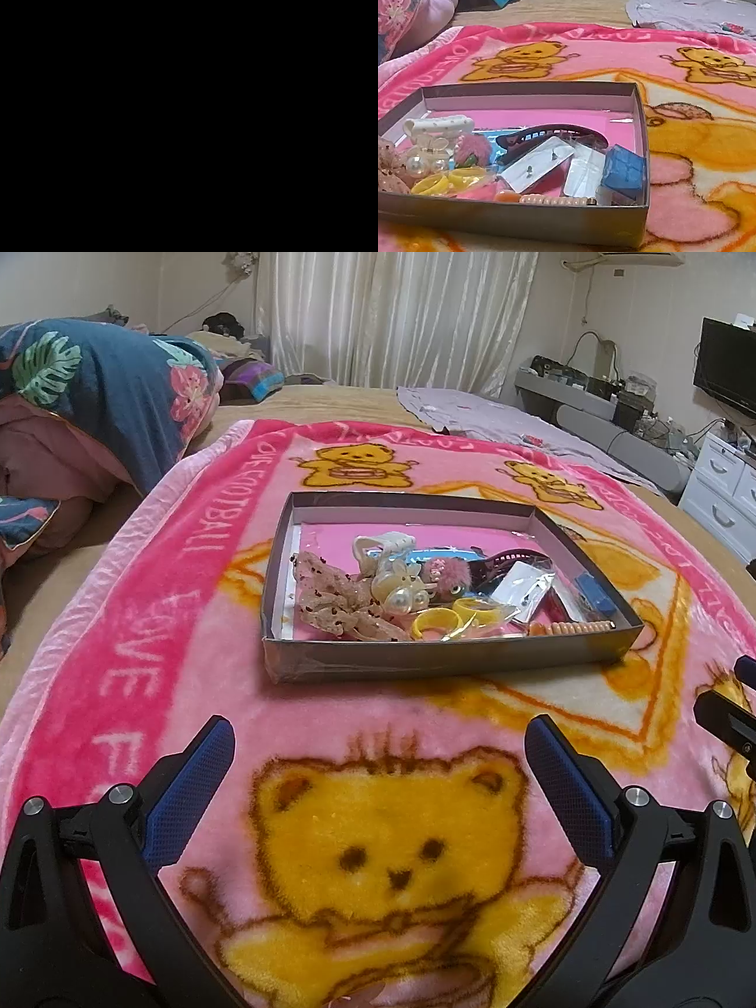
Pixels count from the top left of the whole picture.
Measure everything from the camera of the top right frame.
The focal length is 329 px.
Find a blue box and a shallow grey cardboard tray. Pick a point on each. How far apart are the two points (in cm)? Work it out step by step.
Blue box: pixel (624, 171), depth ≈ 24.9 cm
Shallow grey cardboard tray: pixel (499, 216), depth ≈ 23.1 cm
Difference across the image ≈ 9.9 cm
Depth difference = 24.9 − 23.1 = 1.8 cm
Distance = √(difference across the image² + depth difference²) = √(9.9² + 1.8²) = 10.1 cm
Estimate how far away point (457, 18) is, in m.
1.13
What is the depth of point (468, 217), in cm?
23.9
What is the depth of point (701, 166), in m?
0.30
